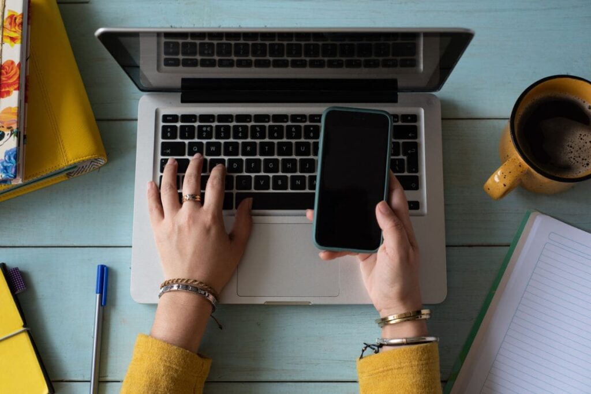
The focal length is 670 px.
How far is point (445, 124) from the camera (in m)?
0.760
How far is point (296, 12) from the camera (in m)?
0.781
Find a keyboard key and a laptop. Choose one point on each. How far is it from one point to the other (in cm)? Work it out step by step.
Keyboard key: pixel (277, 199), depth ≈ 71.9 cm
Laptop: pixel (279, 140), depth ≈ 72.8 cm
Gap across the image ≈ 6.5 cm
Depth gap = 72.8 − 71.9 = 0.9 cm
Total distance = √(gap across the image² + depth gap²) = √(6.5² + 0.9²) = 6.6 cm
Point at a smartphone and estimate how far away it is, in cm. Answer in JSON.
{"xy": [351, 179], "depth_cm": 68.2}
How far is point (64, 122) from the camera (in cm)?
72.6
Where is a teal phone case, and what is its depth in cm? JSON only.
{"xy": [320, 171], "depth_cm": 68.1}
